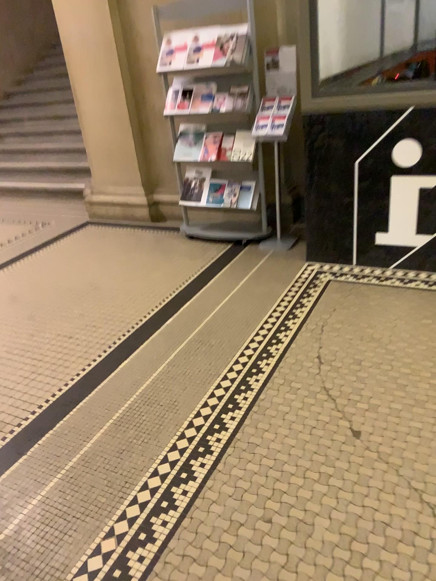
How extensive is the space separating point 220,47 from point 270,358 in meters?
2.02

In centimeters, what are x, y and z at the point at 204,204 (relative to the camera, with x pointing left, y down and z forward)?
(9, -59, 356)

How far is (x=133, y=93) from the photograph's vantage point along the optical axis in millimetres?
3916

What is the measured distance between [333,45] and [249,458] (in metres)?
2.66

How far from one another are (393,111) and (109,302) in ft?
6.26

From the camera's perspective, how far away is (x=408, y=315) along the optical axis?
2.38 m

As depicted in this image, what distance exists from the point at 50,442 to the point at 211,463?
646 millimetres

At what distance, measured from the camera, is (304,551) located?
1345 mm

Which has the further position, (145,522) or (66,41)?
(66,41)

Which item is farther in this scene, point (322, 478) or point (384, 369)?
point (384, 369)

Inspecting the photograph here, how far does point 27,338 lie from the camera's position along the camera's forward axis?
261 centimetres

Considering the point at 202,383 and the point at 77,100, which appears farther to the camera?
the point at 77,100

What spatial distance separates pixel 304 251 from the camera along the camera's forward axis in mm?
3176

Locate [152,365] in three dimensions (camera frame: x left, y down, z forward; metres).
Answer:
(0.30, 0.38, 2.26)

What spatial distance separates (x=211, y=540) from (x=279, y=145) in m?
2.77

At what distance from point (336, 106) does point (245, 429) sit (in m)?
1.79

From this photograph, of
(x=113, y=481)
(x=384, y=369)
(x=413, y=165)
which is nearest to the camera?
(x=113, y=481)

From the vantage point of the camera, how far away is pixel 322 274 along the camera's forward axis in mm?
2887

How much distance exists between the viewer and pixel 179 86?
3.31 metres

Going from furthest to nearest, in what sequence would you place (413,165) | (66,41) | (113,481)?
(66,41), (413,165), (113,481)

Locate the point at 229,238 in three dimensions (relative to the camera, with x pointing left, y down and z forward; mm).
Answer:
(-94, -347, 3633)

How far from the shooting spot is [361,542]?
1.35 metres

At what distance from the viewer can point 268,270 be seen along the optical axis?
3.07m
